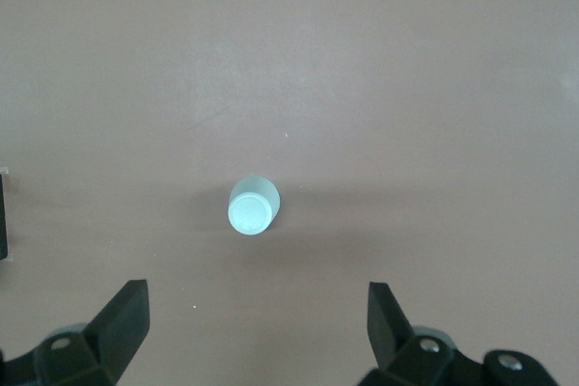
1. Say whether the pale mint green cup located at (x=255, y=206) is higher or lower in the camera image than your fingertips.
higher
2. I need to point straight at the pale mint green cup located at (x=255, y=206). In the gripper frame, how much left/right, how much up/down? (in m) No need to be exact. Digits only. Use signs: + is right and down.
(-0.03, 0.04)
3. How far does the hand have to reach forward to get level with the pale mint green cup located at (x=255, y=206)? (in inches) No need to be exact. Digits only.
12
